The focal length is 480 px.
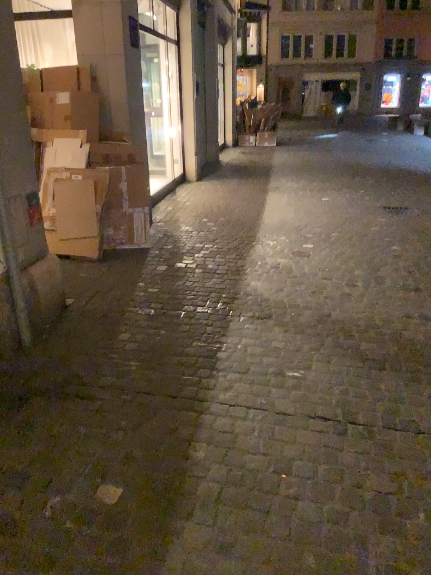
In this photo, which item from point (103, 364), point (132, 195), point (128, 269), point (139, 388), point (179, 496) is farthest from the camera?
point (132, 195)

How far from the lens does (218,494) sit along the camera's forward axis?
1.79 m

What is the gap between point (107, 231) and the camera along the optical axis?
15.5ft

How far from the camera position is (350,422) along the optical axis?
2186 mm

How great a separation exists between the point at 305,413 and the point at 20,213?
1968 mm

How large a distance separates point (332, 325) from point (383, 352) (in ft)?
1.35

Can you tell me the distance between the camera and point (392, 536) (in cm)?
161

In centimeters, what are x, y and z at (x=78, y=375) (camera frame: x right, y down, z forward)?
(-73, 50, 256)

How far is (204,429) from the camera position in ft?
7.03

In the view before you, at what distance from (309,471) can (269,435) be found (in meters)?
0.26

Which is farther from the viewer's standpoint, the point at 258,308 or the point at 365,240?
the point at 365,240

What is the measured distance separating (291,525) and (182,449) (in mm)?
565

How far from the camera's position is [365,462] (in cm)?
194

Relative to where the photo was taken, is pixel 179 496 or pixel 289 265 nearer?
pixel 179 496

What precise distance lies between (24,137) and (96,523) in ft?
7.17

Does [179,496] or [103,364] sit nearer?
[179,496]

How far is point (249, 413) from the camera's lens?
225 cm

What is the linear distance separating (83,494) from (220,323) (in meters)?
1.55

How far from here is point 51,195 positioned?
4461 millimetres

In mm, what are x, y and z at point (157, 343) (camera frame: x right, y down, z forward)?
(-348, 379, 2893)

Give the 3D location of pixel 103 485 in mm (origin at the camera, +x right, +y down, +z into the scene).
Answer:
(-423, 775, 1814)

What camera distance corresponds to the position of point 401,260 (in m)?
4.34

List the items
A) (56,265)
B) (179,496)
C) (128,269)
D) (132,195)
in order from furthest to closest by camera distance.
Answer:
(132,195) > (128,269) > (56,265) > (179,496)
